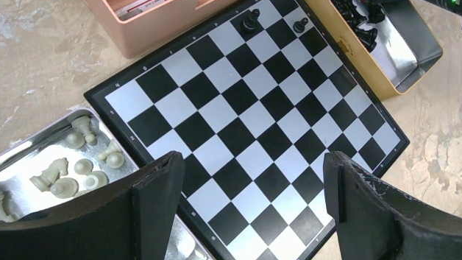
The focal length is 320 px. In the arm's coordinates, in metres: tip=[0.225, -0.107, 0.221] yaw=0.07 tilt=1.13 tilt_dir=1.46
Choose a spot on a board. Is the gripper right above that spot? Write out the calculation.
Board: pixel (254, 99)
Where the gripper would land: (199, 176)
Offset right in the image ≈ 0.057 m
Offset up in the image ≈ 0.086 m
Image right, in the arm's axes = (cos(yaw), sin(yaw)) = (cos(0.07), sin(0.07)) = (0.998, 0.070)
Image up, in the arm's axes = (-sin(yaw), cos(yaw)) = (-0.070, 0.998)
Move = offset right × image right + offset up × image up = 0.057 × (0.998, 0.070) + 0.086 × (-0.070, 0.998) = (0.051, 0.090) m
New position = tip + move = (0.225, -0.107) + (0.051, 0.090) = (0.276, -0.017) m
Distance to move = √(0.051² + 0.090²) = 0.103 m
Lined up (within 0.02 m)? 0.103 ≥ 0.02, so no
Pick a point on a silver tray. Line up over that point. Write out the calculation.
Silver tray: pixel (4, 174)
Where the gripper would land: (199, 176)
Offset right in the image ≈ -0.168 m
Offset up in the image ≈ -0.001 m
Image right, in the arm's axes = (cos(yaw), sin(yaw)) = (cos(0.07), sin(0.07)) = (0.998, 0.070)
Image up, in the arm's axes = (-sin(yaw), cos(yaw)) = (-0.070, 0.998)
Move = offset right × image right + offset up × image up = -0.168 × (0.998, 0.070) + (-0.001) × (-0.070, 0.998) = (-0.168, -0.013) m
New position = tip + move = (0.225, -0.107) + (-0.168, -0.013) = (0.057, -0.120) m
Distance to move = √((-0.168)² + (-0.013)²) = 0.169 m
Already lined up (within 0.02 m)? 0.169 ≥ 0.02, so no
